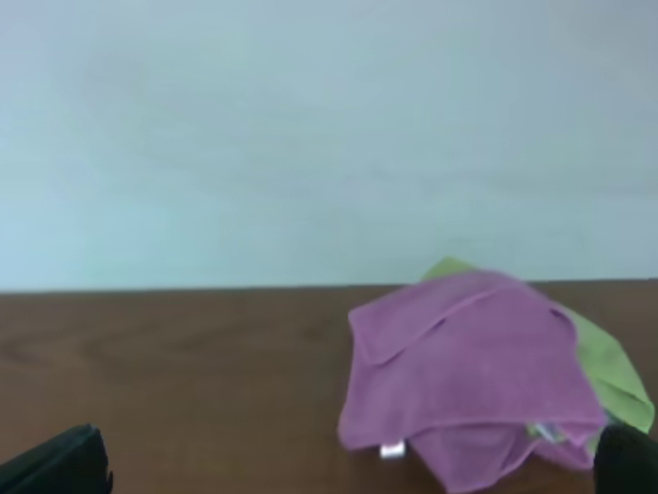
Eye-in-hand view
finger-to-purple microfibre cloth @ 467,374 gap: 363 mm
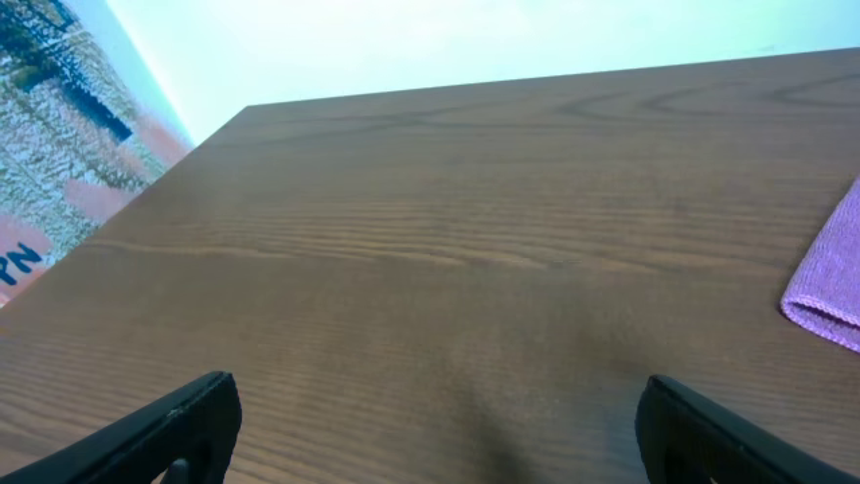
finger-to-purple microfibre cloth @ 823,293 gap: 276 mm
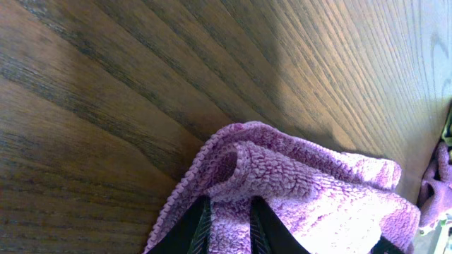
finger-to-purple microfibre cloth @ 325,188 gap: 58 mm
